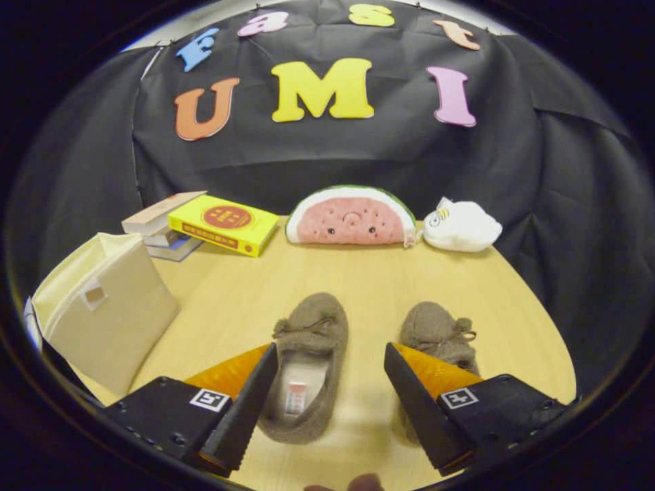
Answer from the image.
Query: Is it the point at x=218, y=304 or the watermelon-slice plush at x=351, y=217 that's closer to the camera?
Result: The point at x=218, y=304 is the nearer one.
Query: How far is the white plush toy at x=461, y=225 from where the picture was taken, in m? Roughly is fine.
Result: Looks like 0.42 m.
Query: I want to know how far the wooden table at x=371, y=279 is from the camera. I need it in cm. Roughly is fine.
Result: 40 cm from the camera.
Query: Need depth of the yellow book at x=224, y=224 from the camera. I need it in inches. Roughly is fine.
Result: Close to 20 in.
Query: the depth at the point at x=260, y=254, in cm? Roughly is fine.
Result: 51 cm or so.
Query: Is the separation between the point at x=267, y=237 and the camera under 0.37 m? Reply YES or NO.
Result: NO
